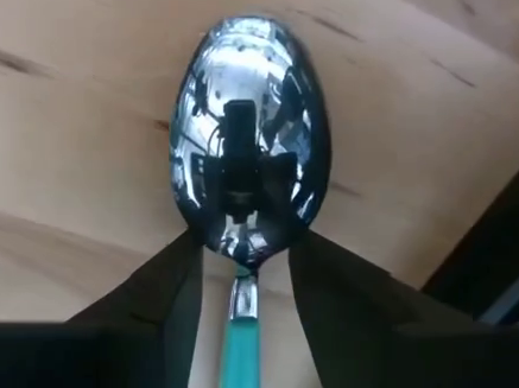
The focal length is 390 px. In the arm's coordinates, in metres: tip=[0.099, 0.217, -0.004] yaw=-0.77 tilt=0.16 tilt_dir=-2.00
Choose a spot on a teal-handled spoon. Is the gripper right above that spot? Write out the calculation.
Teal-handled spoon: at (249, 150)
Going straight down, the gripper lands at: (245, 242)
Offset right in the image ≈ -0.002 m
Offset up in the image ≈ 0.033 m
Image right, in the arm's axes = (cos(yaw), sin(yaw)) = (cos(-0.77), sin(-0.77)) = (0.718, -0.696)
Image up, in the arm's axes = (-sin(yaw), cos(yaw)) = (0.696, 0.718)
Move = offset right * image right + offset up * image up = -0.002 * (0.718, -0.696) + 0.033 * (0.696, 0.718) = (0.022, 0.025) m
Goal = tip + move = (0.099, 0.217) + (0.022, 0.025) = (0.121, 0.242) m
Distance to move = sqrt(0.022^2 + 0.025^2) = 0.033 m
Lined up (within 0.02 m)? 0.033 >= 0.02, so no
